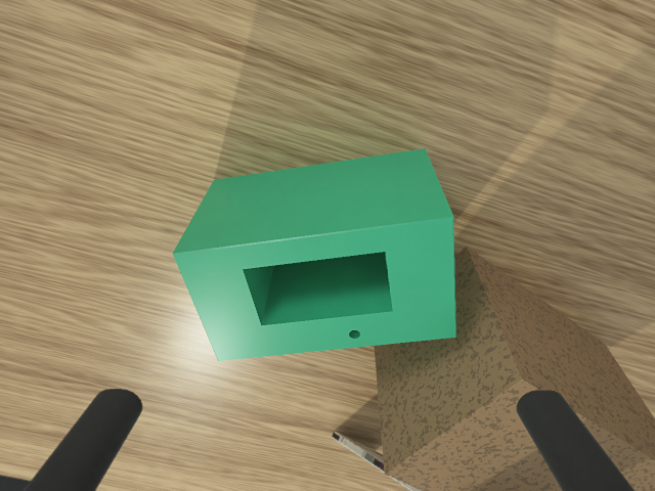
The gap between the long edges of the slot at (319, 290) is 3.2 cm.
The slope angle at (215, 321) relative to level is 0 degrees.
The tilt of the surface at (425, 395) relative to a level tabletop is 90 degrees.
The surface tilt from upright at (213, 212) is 0 degrees.
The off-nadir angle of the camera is 33 degrees.
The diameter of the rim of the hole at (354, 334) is 0.5 cm.
